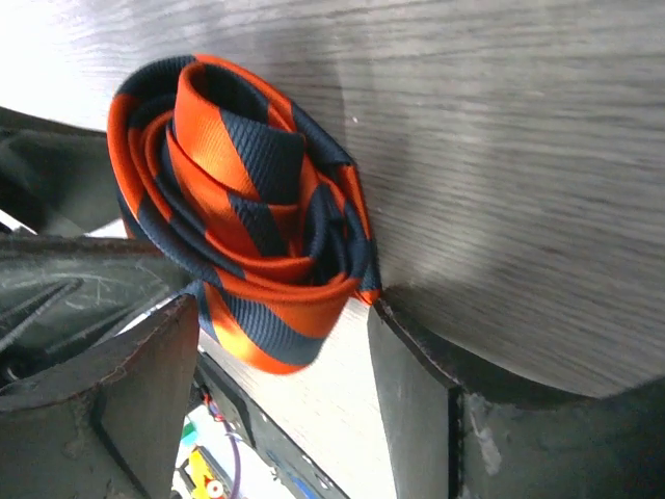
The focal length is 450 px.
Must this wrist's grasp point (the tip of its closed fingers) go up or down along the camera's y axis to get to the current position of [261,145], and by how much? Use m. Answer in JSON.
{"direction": "up", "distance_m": 0.045}

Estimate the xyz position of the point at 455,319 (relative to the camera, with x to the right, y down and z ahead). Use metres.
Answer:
(0.033, 0.019, 0.127)

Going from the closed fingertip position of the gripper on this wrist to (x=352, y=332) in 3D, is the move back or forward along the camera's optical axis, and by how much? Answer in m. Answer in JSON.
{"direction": "forward", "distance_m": 0.028}

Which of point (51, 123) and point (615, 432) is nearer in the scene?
point (615, 432)

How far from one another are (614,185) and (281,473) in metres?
0.400

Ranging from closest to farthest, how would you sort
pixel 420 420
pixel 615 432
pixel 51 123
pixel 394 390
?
pixel 615 432
pixel 420 420
pixel 394 390
pixel 51 123

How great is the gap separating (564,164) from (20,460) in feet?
0.312

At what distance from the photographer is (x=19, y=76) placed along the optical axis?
0.490m

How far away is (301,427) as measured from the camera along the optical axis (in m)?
0.288

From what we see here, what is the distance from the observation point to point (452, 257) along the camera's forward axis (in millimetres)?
116

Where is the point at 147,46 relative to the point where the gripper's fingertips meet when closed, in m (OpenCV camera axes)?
(-0.066, -0.110, 0.045)

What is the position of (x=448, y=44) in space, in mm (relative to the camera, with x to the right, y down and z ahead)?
(22, -40, 90)

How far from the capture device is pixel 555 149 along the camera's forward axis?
0.277ft

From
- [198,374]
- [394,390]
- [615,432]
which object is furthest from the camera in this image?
[198,374]

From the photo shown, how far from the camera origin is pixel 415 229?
4.79 inches

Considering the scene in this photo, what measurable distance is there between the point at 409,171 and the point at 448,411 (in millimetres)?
59

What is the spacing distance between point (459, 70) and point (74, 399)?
0.090 meters

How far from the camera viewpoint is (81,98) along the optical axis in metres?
0.322

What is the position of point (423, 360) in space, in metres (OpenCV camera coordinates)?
(0.018, 0.023, 0.093)

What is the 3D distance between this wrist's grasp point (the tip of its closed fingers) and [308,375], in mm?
97

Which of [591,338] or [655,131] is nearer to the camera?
[655,131]

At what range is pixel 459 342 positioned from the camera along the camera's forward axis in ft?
0.427

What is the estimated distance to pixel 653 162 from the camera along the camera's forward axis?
0.074 metres

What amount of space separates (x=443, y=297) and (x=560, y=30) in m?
0.071

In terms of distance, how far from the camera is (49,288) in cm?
12.5

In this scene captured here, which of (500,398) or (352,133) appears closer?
(500,398)

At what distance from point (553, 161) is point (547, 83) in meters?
0.014
